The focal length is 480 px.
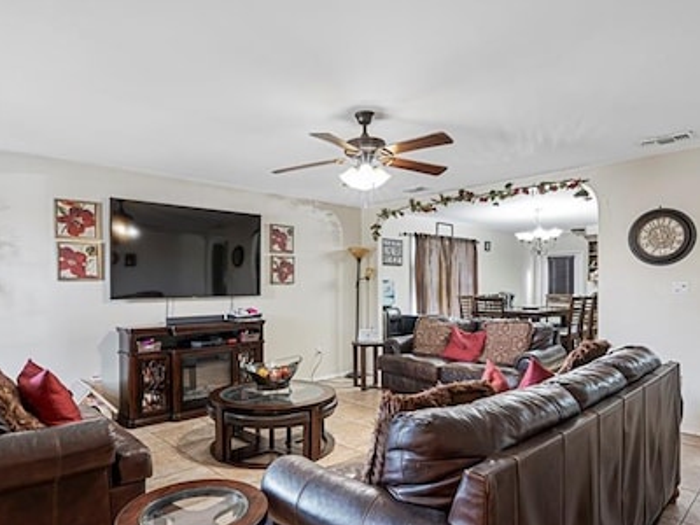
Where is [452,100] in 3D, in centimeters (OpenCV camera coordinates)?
(62, -98, 303)

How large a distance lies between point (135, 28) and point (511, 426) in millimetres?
2205

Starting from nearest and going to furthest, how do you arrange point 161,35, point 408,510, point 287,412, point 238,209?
point 408,510
point 161,35
point 287,412
point 238,209

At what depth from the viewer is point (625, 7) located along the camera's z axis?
207cm

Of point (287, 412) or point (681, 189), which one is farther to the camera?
point (681, 189)

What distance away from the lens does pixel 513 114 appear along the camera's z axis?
328cm

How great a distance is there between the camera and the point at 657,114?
333 cm

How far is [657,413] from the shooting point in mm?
2382

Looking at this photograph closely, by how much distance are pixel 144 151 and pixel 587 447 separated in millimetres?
3815

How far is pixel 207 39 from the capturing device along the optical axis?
226 centimetres

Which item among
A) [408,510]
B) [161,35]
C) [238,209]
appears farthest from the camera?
[238,209]

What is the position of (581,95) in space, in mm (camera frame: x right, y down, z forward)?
(1364, -979, 2977)

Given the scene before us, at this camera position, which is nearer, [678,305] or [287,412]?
[287,412]

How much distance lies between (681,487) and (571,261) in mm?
7973

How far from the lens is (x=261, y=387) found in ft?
11.2

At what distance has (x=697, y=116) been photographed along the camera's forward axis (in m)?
3.38

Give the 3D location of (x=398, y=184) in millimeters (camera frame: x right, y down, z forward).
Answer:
(525, -856, 5495)

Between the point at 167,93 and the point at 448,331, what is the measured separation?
12.0 ft

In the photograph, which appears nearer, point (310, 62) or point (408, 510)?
point (408, 510)

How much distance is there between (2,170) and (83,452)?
293 cm

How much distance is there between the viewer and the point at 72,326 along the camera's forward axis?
4174 mm

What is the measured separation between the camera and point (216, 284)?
511cm

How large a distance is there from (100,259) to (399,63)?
3286mm
